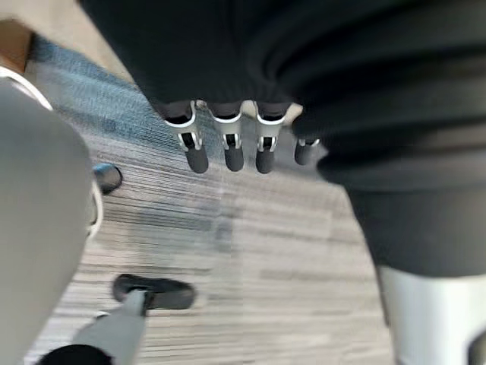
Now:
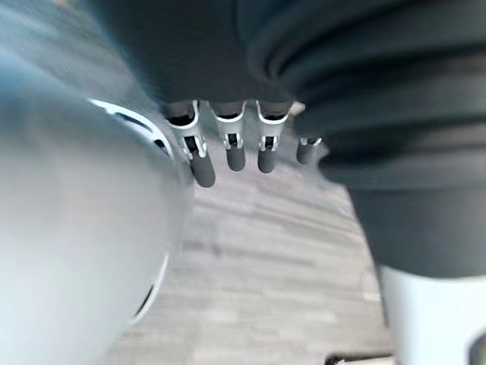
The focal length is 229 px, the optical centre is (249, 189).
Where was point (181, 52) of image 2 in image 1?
on the gripper
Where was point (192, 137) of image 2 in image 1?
on the gripper
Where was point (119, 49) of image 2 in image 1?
on the gripper
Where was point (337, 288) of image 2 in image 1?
hidden
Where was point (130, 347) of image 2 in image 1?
out of view
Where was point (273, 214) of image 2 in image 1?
hidden
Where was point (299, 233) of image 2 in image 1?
hidden
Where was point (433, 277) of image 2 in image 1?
on the gripper
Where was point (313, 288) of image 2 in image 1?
hidden
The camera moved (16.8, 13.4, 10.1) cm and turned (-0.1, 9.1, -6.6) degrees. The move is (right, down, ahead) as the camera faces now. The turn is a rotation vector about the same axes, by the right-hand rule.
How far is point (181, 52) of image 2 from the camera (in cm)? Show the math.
Same point in image 1: it moves with the camera, so can't triangulate
Depth ≈ 6.7 cm
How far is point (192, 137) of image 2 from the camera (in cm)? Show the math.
Same point in image 1: it moves with the camera, so can't triangulate
Depth ≈ 13.2 cm
